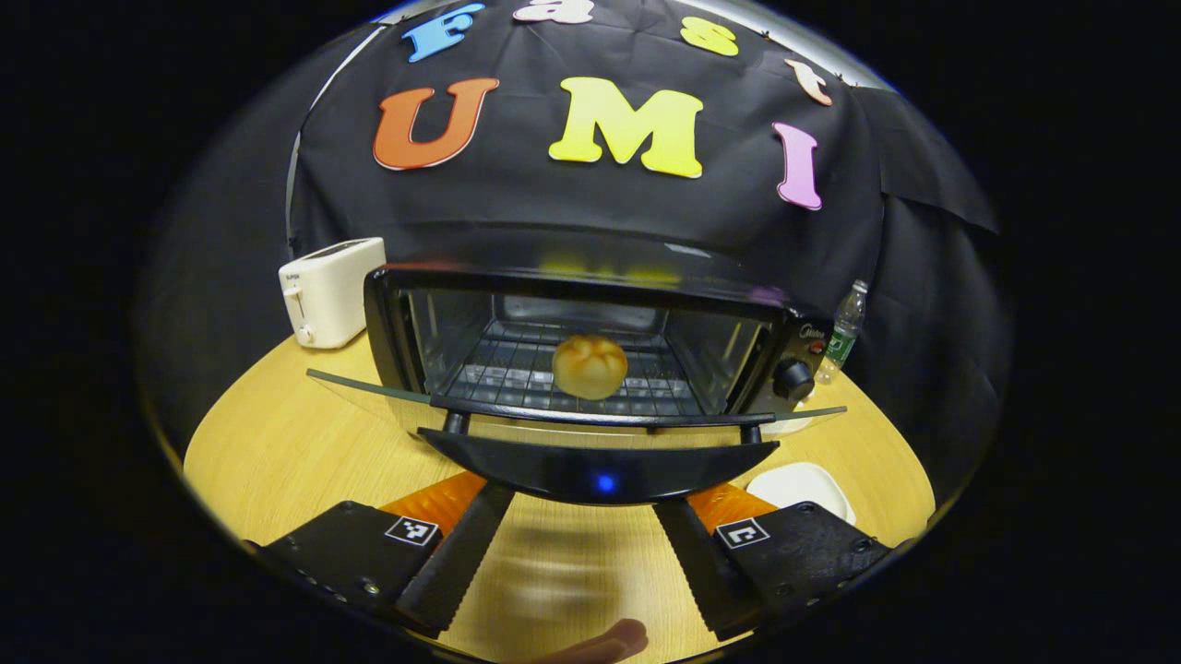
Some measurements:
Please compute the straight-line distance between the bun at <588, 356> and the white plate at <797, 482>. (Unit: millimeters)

261 mm

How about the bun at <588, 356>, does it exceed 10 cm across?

No

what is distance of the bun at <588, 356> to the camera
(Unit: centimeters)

24.1 cm

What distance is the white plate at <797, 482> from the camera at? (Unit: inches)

8.1 in

